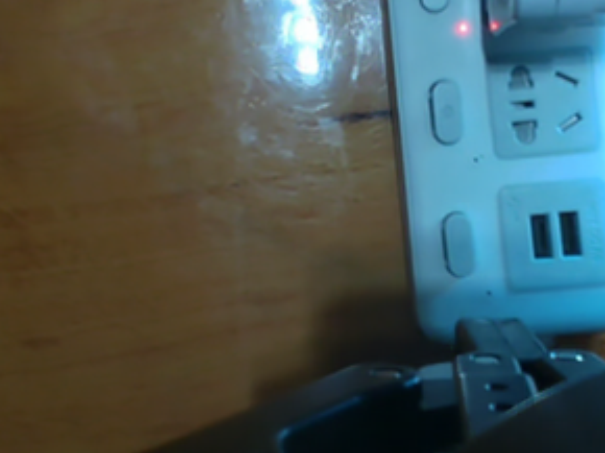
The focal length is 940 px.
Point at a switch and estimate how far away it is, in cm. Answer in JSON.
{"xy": [445, 97], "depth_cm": 29.8}
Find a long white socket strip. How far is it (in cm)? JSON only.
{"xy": [518, 211], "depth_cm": 29.7}
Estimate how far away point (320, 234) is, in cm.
32.8
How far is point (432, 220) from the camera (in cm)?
29.8
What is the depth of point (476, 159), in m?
0.30
